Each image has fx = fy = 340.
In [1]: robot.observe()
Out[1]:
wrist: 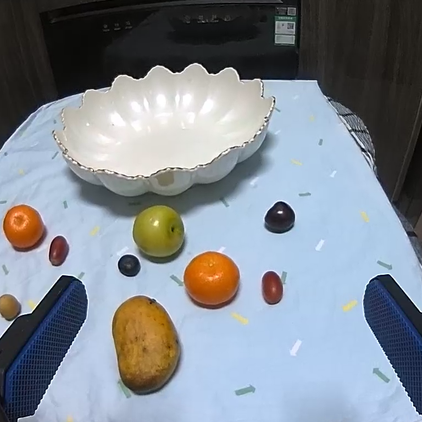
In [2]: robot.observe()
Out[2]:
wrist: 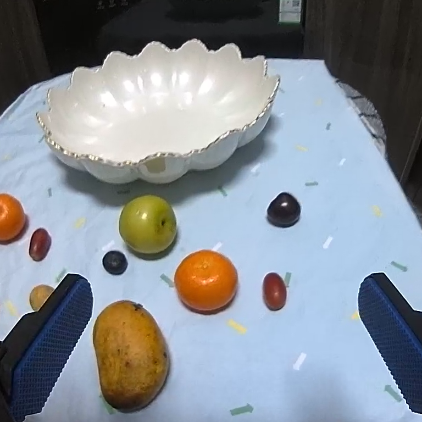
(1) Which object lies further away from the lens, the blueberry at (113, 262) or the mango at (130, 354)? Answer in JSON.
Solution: {"value": "blueberry"}
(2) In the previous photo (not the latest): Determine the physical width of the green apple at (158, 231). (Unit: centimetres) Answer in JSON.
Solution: {"value_cm": 5}
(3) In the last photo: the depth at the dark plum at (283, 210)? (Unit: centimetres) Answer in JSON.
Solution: {"value_cm": 29}
